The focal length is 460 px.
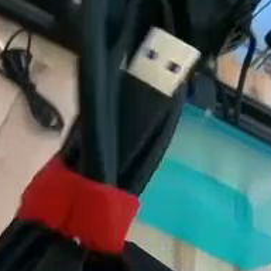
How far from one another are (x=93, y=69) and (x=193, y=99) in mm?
515

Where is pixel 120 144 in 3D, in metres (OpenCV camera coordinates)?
(-0.004, 0.002, 0.102)

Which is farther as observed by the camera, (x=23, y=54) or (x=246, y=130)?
(x=246, y=130)

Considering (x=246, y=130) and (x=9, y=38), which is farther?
(x=246, y=130)

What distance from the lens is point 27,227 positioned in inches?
3.72

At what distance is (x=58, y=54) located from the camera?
566mm

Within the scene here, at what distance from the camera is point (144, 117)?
10.5 cm

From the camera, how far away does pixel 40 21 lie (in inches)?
22.25

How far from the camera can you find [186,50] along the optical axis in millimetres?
107

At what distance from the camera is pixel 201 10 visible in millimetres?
110

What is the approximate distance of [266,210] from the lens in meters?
0.535

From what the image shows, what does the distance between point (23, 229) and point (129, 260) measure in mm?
24

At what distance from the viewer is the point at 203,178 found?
549 mm

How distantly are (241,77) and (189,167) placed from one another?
0.568 feet

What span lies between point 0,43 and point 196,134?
25.0cm

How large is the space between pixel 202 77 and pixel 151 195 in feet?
0.818

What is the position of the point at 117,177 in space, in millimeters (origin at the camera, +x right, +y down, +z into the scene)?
(-4, 9, 101)

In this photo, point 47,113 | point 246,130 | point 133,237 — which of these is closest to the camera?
point 133,237

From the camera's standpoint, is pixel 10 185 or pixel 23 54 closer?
pixel 10 185

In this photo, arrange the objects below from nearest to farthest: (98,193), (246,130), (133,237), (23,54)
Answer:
(98,193) < (133,237) < (23,54) < (246,130)

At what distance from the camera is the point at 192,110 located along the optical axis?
51.6 cm

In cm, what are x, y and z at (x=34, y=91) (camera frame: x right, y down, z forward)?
(-11.1, -4.8, 49.4)
